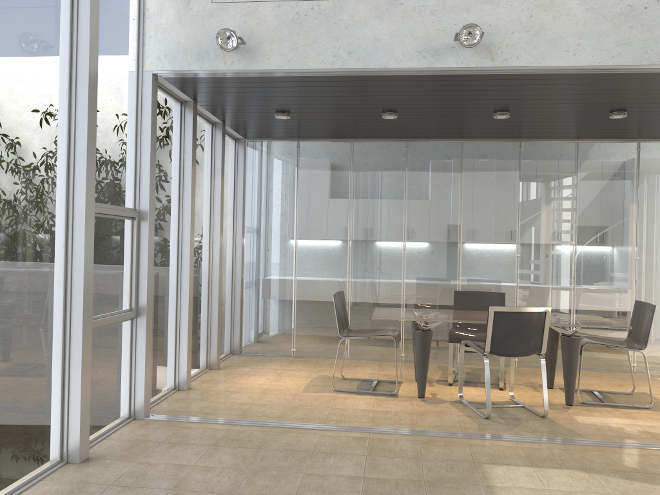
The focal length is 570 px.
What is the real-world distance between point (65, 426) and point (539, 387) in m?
4.41

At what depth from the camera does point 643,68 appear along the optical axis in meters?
4.06

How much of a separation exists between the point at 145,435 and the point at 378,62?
125 inches

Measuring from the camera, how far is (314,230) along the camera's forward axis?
7.05 m

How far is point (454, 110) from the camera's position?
5.43 metres

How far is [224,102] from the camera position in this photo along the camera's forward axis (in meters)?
5.32

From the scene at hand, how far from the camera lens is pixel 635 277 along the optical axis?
6612mm

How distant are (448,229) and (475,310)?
1.30 meters

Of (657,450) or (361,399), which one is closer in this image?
(657,450)

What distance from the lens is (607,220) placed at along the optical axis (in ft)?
21.9

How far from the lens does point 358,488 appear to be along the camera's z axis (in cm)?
324

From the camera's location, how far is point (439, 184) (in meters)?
6.90

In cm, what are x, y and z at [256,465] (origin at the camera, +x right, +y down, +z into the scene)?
(-46, 135, 356)

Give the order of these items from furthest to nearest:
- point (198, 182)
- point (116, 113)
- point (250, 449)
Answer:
point (198, 182), point (116, 113), point (250, 449)

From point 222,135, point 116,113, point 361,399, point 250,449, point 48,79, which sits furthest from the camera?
point 222,135

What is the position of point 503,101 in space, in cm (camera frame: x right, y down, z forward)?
(154, -129, 506)

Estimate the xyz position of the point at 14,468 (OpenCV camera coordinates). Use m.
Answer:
(-1.70, 1.19, 3.08)

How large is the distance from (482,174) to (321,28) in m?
3.28

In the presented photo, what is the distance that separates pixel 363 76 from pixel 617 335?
4466mm

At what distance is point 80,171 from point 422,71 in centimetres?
247

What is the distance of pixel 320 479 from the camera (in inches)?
132

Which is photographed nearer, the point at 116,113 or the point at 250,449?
the point at 250,449

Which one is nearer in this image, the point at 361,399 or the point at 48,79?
the point at 48,79
